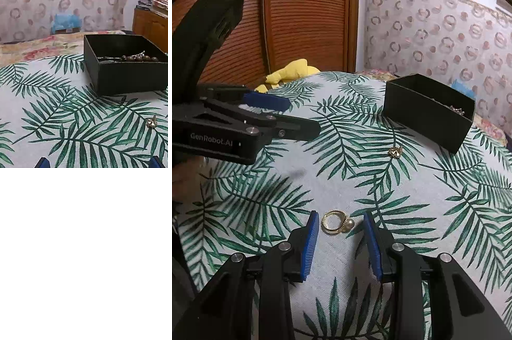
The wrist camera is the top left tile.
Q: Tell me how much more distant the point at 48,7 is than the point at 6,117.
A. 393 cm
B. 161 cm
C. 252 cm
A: B
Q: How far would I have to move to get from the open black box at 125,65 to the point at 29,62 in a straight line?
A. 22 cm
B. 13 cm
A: A
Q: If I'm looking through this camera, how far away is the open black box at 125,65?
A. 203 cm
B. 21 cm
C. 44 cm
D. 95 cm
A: B
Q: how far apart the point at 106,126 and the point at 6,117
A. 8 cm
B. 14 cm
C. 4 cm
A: B
